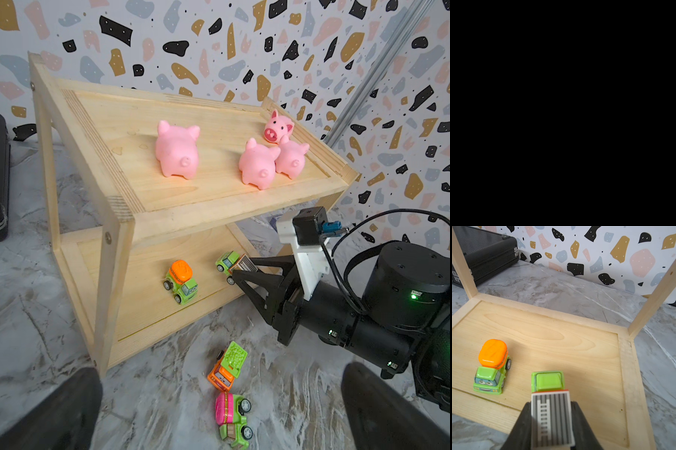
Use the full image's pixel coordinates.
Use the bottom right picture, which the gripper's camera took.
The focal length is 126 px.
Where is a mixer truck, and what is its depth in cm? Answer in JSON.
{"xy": [491, 365], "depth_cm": 12.7}
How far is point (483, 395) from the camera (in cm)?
13.9
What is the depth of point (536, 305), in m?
0.28
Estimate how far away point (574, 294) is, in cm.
31.2
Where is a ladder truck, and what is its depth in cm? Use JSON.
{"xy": [547, 381], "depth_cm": 9.4}
